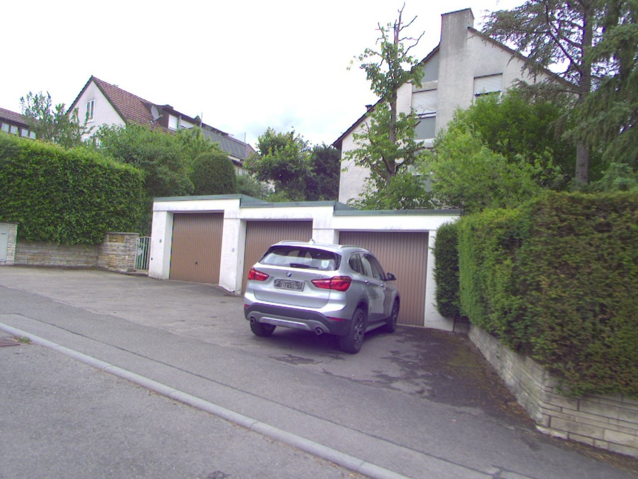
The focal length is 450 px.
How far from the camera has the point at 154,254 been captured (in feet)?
48.7

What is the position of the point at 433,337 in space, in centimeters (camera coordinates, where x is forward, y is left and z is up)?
(897, -230, -190)

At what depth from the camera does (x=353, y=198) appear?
23.8 m

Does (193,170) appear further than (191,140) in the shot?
No

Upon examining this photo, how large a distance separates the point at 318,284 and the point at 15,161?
1167cm

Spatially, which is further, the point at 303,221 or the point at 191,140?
the point at 191,140

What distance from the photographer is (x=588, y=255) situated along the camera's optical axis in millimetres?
4037

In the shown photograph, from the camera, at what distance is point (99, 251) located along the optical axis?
16.2 metres

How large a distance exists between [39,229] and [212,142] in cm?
1482

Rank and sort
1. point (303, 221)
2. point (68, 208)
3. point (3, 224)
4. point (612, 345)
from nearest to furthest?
point (612, 345), point (303, 221), point (3, 224), point (68, 208)

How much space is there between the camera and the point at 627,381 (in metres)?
3.90

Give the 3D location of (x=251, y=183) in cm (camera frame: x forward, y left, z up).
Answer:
(2469, 372, 294)

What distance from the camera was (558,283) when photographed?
166 inches

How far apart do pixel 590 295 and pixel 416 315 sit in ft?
21.6

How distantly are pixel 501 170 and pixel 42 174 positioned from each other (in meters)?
13.2

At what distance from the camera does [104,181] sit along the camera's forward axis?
1587cm

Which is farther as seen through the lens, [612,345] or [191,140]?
[191,140]

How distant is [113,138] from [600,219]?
60.0ft

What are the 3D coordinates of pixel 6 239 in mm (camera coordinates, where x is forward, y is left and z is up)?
(13317, 9244, -5)

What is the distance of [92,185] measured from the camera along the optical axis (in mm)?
15434

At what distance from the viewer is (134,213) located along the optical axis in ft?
56.0

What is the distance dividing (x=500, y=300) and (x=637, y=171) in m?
2.74

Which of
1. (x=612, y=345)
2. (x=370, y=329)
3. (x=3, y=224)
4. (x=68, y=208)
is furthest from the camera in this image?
(x=68, y=208)
